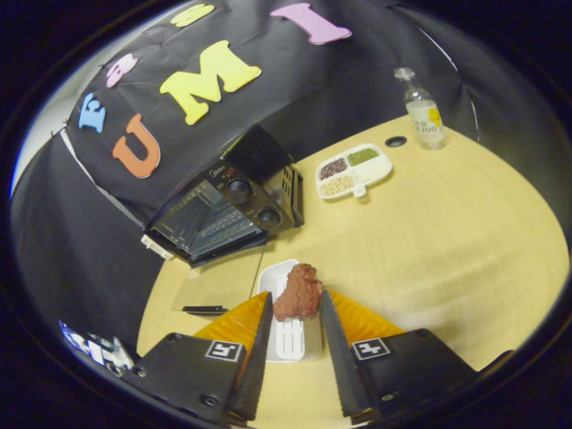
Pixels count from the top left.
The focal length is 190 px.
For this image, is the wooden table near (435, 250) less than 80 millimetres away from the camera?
no
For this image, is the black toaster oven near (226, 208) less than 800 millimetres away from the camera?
yes
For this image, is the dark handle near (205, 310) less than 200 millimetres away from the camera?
no
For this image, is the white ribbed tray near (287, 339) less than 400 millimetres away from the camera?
yes
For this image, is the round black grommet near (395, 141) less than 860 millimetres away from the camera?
yes
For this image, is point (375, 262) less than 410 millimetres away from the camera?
yes
